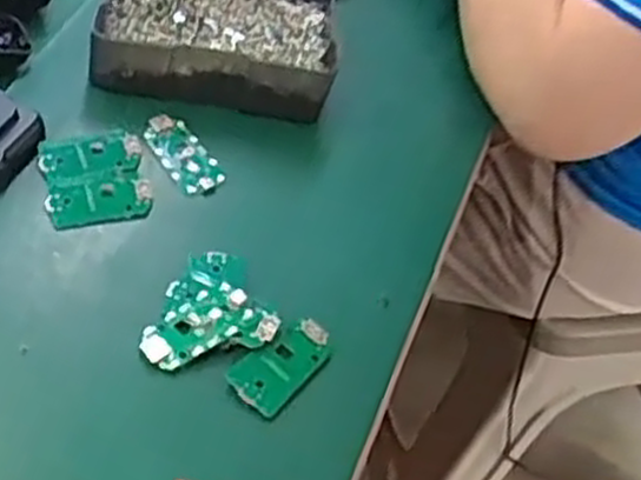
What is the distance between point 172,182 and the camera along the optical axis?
0.57m

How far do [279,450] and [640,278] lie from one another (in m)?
0.47

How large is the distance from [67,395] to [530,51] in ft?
1.28

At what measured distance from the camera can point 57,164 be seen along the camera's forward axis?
54.5 cm

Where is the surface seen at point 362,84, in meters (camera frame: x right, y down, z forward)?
(0.023, -0.107, 0.658)

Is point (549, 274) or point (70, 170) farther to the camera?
point (549, 274)

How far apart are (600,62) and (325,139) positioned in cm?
17.3

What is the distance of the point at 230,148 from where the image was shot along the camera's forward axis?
23.45 inches

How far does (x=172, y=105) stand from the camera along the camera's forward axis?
2.002ft

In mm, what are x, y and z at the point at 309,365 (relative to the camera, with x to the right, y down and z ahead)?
(-9, 69, 504)

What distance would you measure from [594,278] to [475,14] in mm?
280

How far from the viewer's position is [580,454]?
54.57 inches

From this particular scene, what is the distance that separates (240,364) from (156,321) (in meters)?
0.05

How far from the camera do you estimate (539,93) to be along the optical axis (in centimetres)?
66.3

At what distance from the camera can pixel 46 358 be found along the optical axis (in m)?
0.47

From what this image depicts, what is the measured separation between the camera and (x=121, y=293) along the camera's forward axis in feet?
1.66

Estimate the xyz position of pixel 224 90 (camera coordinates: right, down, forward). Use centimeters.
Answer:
(-6.6, -9.9, 60.8)

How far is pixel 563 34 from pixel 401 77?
103mm

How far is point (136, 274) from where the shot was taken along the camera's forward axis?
1.699 feet
